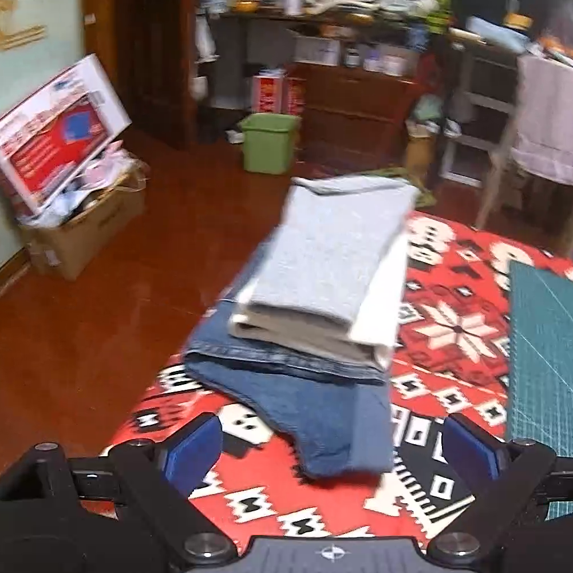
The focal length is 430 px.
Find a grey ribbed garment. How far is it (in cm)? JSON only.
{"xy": [338, 227], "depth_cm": 40.3}
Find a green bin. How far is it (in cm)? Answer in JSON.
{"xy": [268, 131], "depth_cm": 167.0}
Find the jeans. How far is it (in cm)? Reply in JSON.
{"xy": [332, 406], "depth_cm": 36.3}
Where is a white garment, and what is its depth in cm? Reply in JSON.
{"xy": [567, 109], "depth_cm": 100.6}
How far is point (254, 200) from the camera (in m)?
1.644
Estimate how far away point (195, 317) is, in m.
1.154
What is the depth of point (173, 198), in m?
1.621
